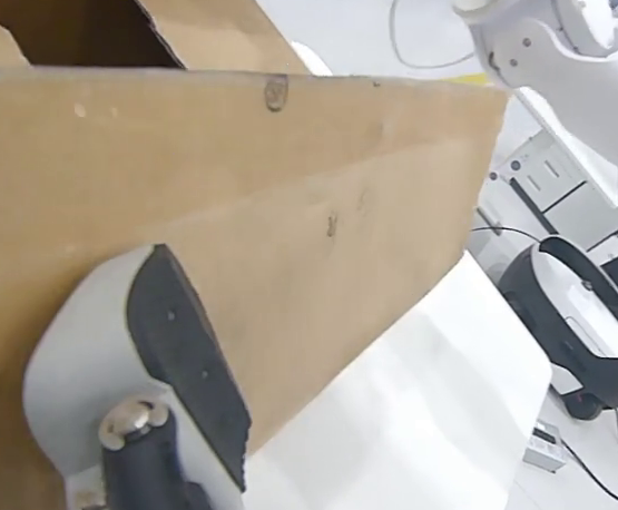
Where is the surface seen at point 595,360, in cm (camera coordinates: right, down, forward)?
(98.5, 37.1, 169.0)

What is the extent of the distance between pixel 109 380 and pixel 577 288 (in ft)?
6.603

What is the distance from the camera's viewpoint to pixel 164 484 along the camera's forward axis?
78 millimetres

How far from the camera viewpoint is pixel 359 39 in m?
2.794

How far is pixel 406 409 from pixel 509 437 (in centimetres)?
15.9

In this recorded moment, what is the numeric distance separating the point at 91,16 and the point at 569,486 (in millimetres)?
1785

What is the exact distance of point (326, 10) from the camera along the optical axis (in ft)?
8.841

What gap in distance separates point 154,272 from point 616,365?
1.926 meters

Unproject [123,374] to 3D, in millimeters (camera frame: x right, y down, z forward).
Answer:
(-28, 18, 90)

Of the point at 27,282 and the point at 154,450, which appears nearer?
the point at 154,450

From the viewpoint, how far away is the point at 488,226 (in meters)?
2.397

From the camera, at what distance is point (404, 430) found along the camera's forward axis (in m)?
0.471

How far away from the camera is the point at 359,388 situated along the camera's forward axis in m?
0.468

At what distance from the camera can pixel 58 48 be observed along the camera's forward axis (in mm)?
313

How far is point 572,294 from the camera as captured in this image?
5.858 ft

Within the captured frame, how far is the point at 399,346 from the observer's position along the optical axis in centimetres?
53.5

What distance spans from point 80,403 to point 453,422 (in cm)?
48.7

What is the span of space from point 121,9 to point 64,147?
25.6 centimetres

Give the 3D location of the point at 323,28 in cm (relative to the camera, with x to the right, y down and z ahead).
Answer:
(6.7, -107.4, 256.8)
